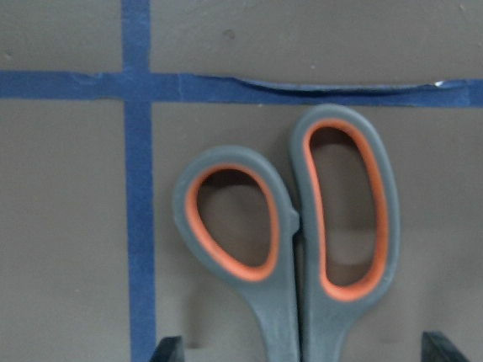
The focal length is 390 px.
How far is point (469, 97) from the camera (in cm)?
14.2
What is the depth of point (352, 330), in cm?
15.3
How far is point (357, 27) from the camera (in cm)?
13.9
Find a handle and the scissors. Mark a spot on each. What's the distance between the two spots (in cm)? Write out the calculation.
Handle: at (333, 306), depth: about 14.3 cm
Scissors: at (304, 359), depth: about 14.6 cm
Gap in the image plane: about 2.3 cm
Depth gap = 14.6 - 14.3 = 0.3 cm
Straight-line distance = sqrt(gap in the image plane^2 + depth gap^2) = sqrt(2.3^2 + 0.3^2) = 2.3 cm
